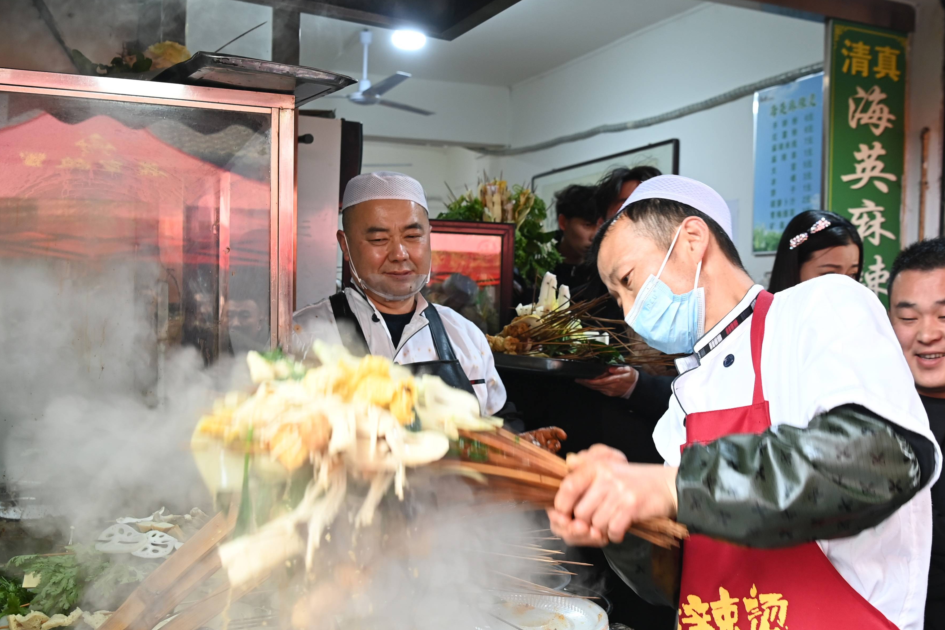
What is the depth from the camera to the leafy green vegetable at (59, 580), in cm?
227.7
